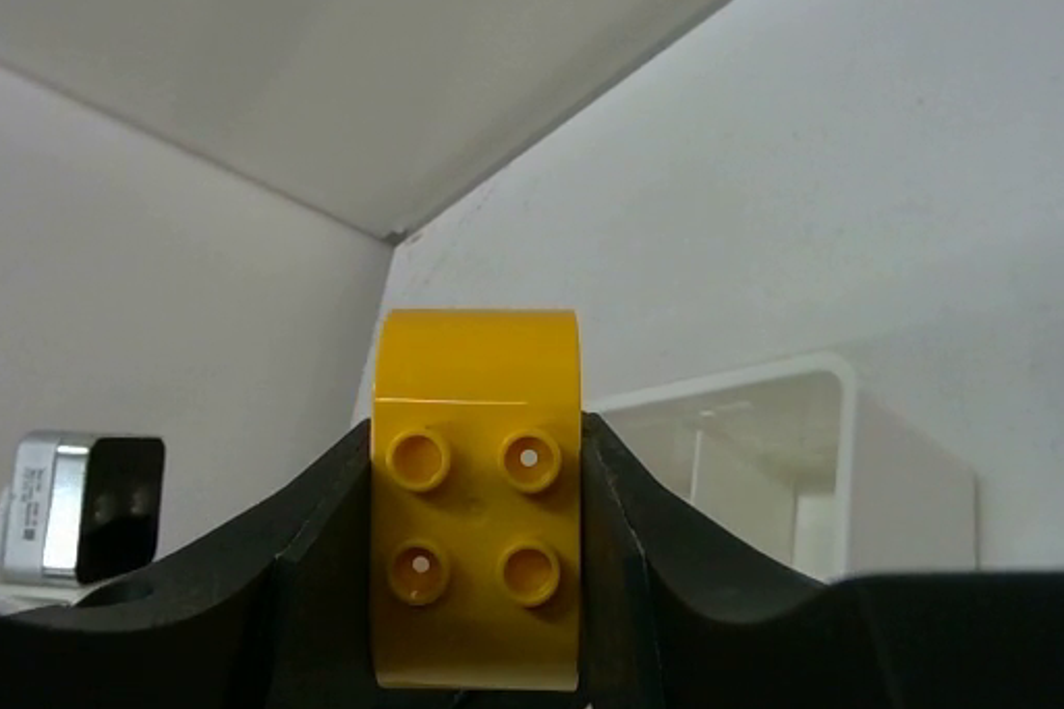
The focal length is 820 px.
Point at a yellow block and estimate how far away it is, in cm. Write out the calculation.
Pixel: (478, 388)
Edges: (475, 312), (475, 687)
Apparent size = 687 - 312 = 375 px
True size ≈ 5.6 cm
Depth = focal length × true size / apparent size = 820 × 5.6 / 375 = 12.2 cm
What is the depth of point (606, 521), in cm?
9.5
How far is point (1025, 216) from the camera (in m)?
0.320
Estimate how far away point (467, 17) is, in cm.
65.8
